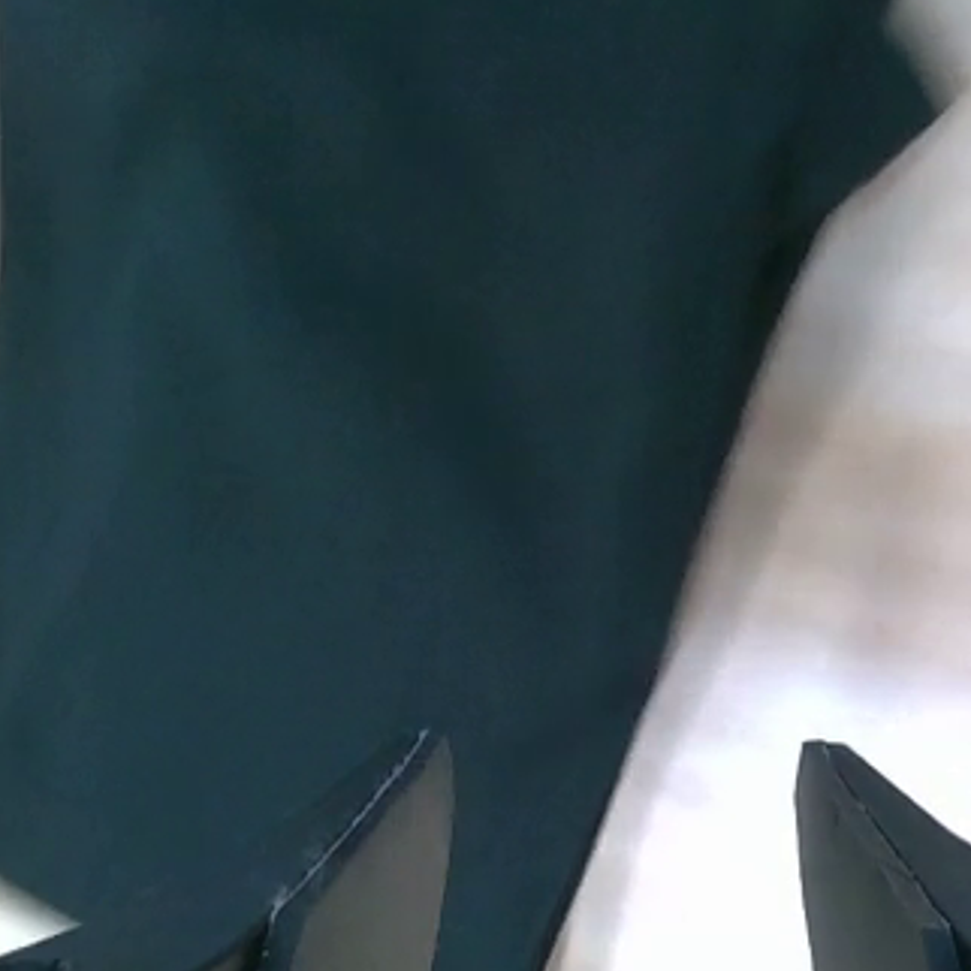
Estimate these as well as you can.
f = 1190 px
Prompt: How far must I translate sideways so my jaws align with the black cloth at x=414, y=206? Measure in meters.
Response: left: 0.039 m

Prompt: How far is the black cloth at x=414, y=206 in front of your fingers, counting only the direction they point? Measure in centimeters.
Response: 11.5 cm

